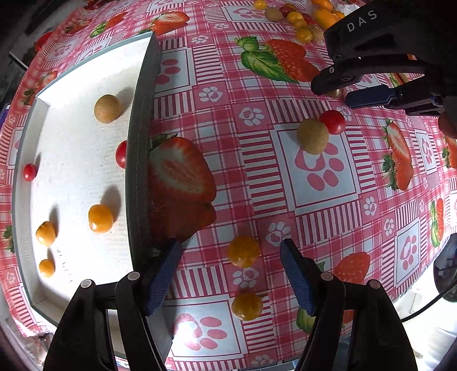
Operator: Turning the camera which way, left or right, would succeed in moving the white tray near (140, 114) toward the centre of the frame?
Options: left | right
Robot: left
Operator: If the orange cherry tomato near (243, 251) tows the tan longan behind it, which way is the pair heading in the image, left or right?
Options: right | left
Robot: left
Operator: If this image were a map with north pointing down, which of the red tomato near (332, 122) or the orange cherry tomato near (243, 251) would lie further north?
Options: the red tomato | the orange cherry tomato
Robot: the orange cherry tomato
